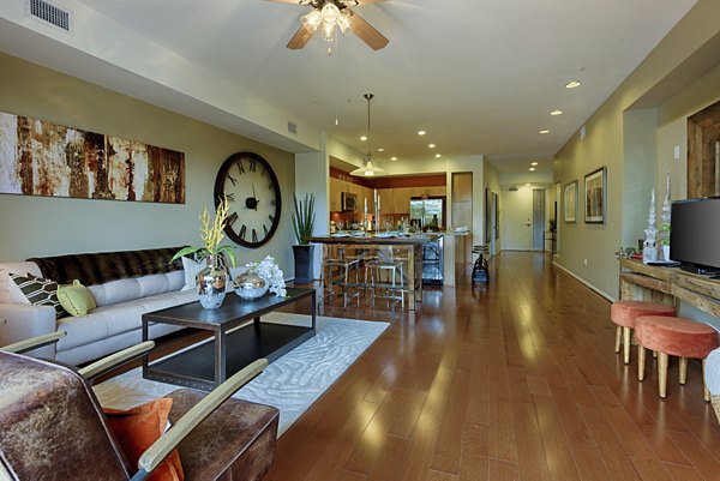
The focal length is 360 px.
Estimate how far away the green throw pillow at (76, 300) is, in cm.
283.8
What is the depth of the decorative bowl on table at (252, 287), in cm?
313.9
